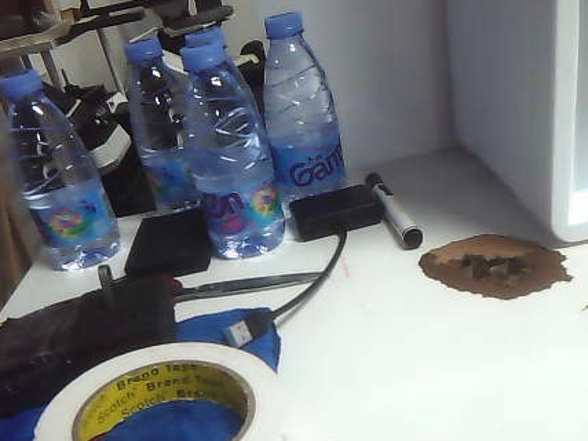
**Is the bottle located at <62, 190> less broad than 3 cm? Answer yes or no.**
No.

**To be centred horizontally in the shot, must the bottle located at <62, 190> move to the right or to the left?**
Right.

